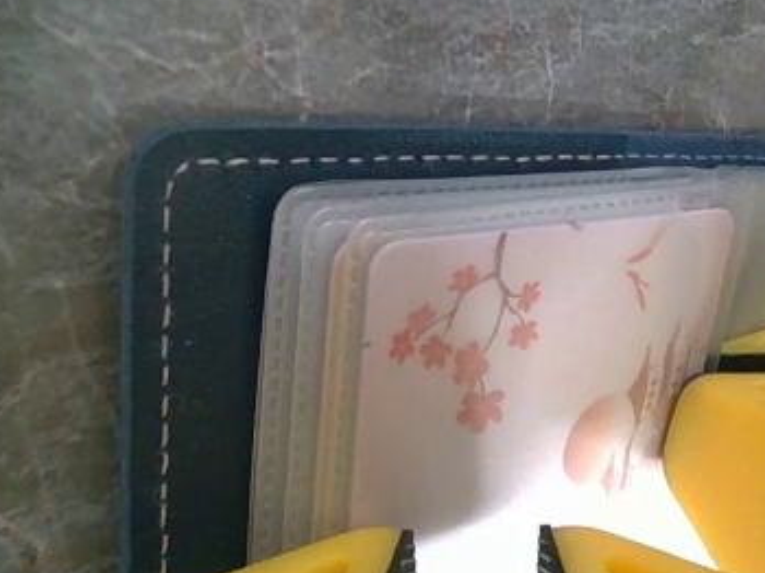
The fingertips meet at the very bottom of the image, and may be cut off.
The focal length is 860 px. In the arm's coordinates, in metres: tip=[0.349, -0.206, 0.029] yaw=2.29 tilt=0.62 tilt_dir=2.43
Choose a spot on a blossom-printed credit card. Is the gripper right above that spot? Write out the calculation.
Blossom-printed credit card: at (519, 333)
Spot straight below the gripper: (450, 541)
Gap right in the picture ≈ 0.010 m
Gap up in the picture ≈ 0.023 m
Picture right, in the arm's axes = (cos(yaw), sin(yaw)) = (cos(2.29), sin(2.29)) = (-0.659, 0.752)
Picture up, in the arm's axes = (-sin(yaw), cos(yaw)) = (-0.752, -0.659)
Move = gap right × picture right + gap up × picture up = 0.010 × (-0.659, 0.752) + 0.023 × (-0.752, -0.659) = (-0.024, -0.008) m
New position = tip + move = (0.349, -0.206) + (-0.024, -0.008) = (0.325, -0.214) m
Length of the move = √((-0.024)² + (-0.008)²) = 0.025 m
Lined up (within 0.02 m)? 0.025 ≥ 0.02, so no
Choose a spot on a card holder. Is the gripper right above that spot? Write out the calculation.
Card holder: at (191, 355)
Spot straight below the gripper: (450, 541)
Gap right in the picture ≈ -0.022 m
Gap up in the picture ≈ 0.028 m
Picture right, in the arm's axes = (cos(yaw), sin(yaw)) = (cos(2.29), sin(2.29)) = (-0.659, 0.752)
Picture up, in the arm's axes = (-sin(yaw), cos(yaw)) = (-0.752, -0.659)
Move = gap right × picture right + gap up × picture up = -0.022 × (-0.659, 0.752) + 0.028 × (-0.752, -0.659) = (-0.007, -0.035) m
New position = tip + move = (0.349, -0.206) + (-0.007, -0.035) = (0.342, -0.241) m
Length of the move = √((-0.007)² + (-0.035)²) = 0.036 m
Lined up (within 0.02 m)? 0.036 ≥ 0.02, so no
